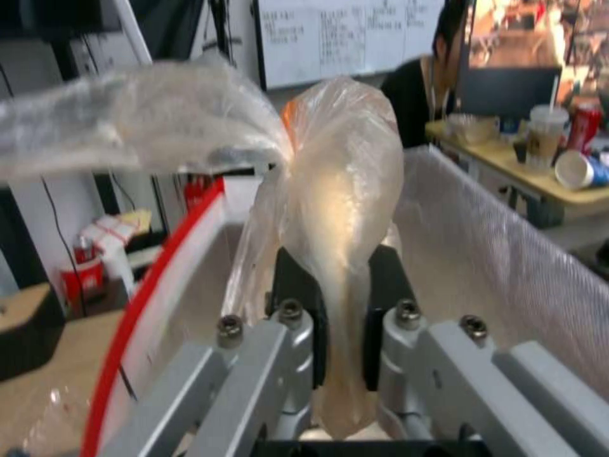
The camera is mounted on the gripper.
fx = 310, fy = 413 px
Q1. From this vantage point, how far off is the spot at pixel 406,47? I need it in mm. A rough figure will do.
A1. approximately 2345 mm

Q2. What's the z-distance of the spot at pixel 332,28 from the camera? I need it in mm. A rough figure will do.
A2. approximately 2163 mm

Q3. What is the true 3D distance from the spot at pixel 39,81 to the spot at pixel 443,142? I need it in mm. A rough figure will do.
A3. approximately 1455 mm

